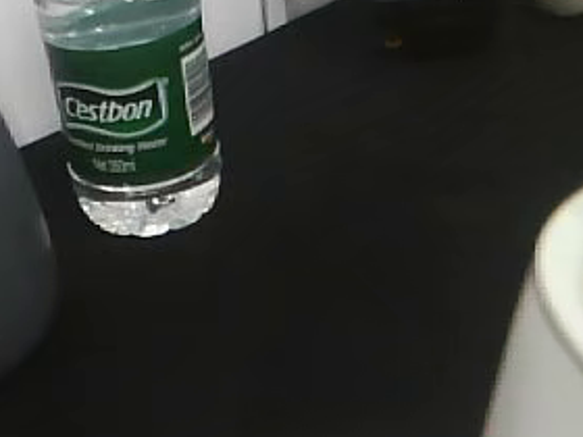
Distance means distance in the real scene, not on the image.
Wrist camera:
How far would I have to move to get from the spot at pixel (296, 115) to the spot at pixel (119, 340) in a straight line?
I'd say 15.9 cm.
Camera-to-spot at pixel (277, 57) range?
I'd say 49.6 cm.
How far is the spot at pixel (277, 57) away from the spot at pixel (23, 383)?
~24.4 cm
depth of the spot at pixel (315, 152)
The spot at pixel (315, 152) sits about 41.2 cm away.
